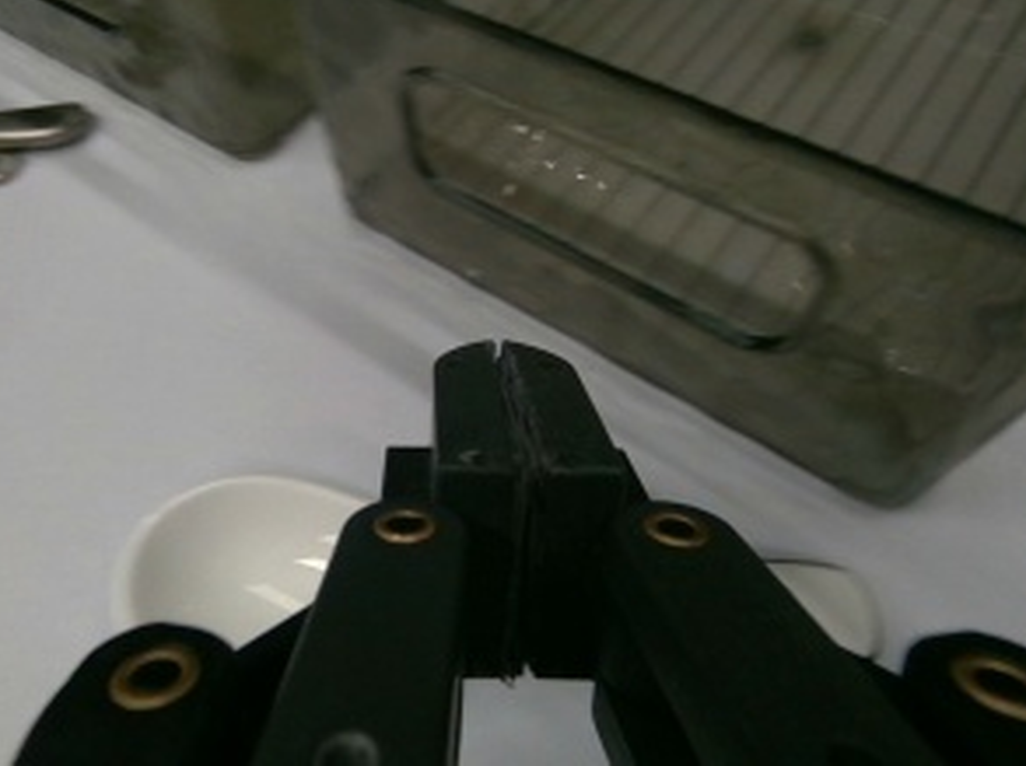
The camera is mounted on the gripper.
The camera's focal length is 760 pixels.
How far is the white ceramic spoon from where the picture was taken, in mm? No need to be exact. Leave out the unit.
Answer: 150
